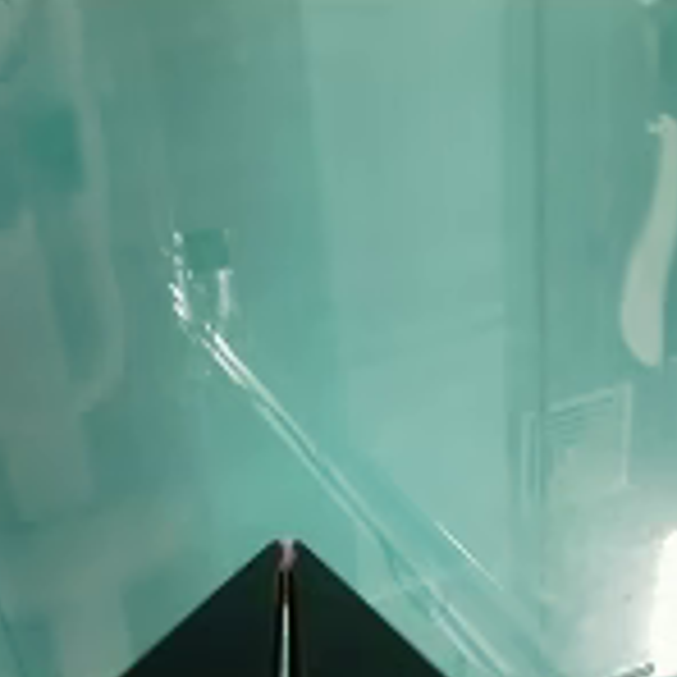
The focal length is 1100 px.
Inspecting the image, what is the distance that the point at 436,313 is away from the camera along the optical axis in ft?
1.058

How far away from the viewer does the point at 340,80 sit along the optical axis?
283mm

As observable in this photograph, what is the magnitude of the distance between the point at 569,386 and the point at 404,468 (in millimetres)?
60

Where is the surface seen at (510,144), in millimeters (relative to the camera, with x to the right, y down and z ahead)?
(47, -54, 310)

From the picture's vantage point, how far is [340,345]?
314 mm

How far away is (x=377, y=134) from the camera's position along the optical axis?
0.961 feet

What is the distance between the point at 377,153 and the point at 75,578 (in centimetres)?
14.6

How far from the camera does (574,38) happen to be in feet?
1.001

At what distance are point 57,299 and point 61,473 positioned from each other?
1.99 inches

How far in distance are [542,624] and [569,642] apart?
0.058 ft

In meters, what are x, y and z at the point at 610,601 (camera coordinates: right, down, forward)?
(0.099, 0.096, 0.402)

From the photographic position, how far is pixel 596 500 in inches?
14.91

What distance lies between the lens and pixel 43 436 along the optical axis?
288 mm

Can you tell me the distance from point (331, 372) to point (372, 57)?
0.289ft

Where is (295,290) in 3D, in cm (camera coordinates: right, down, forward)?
(-1.2, -1.3, 30.1)

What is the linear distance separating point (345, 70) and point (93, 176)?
0.227 feet

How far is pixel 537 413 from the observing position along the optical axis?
0.353 metres

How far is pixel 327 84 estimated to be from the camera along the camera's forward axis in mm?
282
